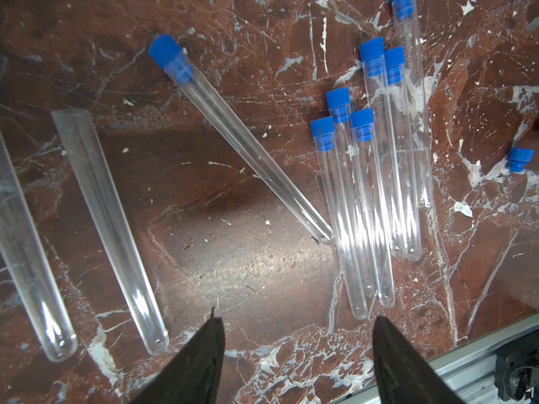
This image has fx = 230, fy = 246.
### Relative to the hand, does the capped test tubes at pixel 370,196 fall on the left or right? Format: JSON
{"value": "right"}

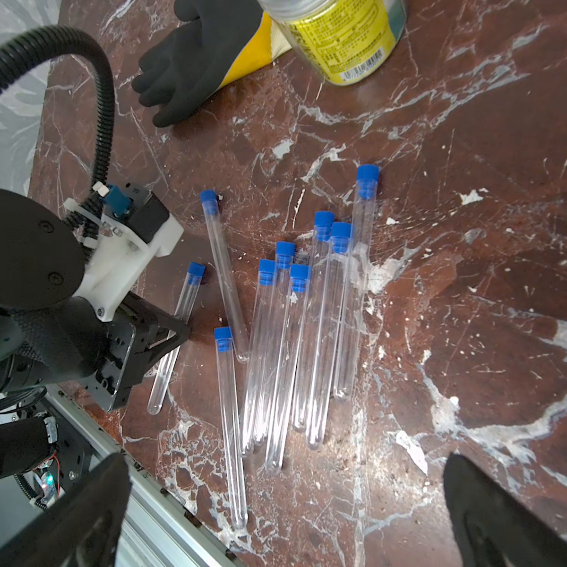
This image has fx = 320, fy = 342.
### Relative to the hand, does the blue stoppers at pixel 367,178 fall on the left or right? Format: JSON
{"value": "right"}

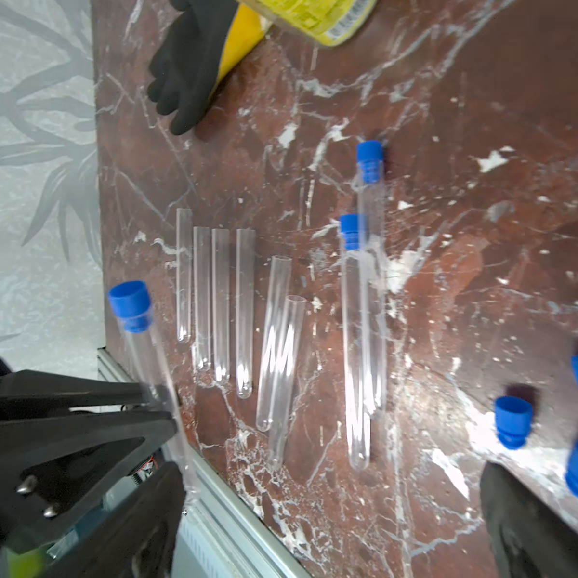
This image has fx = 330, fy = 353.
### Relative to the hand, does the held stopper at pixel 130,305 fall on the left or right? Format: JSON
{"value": "left"}

